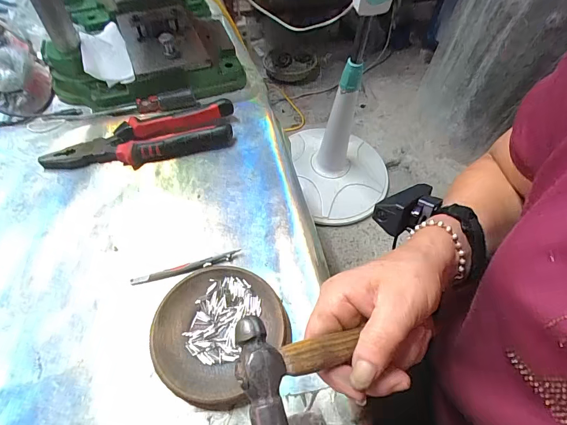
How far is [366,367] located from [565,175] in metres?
0.175

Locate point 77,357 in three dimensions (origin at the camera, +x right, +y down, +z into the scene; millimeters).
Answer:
(-176, 124, 298)

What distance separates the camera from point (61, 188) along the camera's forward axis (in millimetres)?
395

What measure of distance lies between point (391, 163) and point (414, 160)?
79 mm

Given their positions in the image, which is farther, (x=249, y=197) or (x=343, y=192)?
(x=343, y=192)

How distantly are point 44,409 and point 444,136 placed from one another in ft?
3.808

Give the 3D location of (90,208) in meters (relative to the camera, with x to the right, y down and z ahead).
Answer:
(-0.211, -0.004, 0.380)

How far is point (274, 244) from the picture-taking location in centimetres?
36.6

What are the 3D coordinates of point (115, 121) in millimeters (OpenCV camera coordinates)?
(-218, -119, 452)

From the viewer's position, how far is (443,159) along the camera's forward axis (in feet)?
3.710

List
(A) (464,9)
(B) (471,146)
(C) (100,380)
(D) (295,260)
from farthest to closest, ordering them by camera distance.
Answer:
(B) (471,146), (A) (464,9), (D) (295,260), (C) (100,380)

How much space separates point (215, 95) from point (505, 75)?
78.7 cm

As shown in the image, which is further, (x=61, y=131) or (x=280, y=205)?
(x=61, y=131)

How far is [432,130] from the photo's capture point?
1.121m

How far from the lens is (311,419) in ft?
0.806

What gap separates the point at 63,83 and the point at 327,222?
2.321 ft

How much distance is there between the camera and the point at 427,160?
1144 millimetres

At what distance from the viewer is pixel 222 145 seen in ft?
1.410

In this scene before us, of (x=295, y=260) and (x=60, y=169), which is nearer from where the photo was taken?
(x=295, y=260)

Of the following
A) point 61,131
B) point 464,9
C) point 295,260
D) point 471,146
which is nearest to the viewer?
point 295,260

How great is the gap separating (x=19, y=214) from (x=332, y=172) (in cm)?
79.9

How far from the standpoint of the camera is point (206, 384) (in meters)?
0.281

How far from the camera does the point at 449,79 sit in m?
1.046
